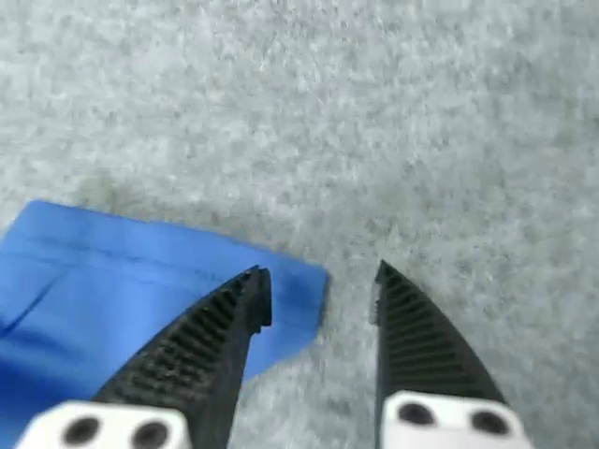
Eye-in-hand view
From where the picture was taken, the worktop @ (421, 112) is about 13.7 centimeters away.
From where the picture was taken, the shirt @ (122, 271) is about 15.3 centimeters away.
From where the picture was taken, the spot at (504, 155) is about 13.5 centimeters away.
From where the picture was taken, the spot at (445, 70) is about 13.5 centimeters away.
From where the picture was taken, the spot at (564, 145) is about 13.3 centimeters away.
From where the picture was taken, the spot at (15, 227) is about 15.6 centimeters away.
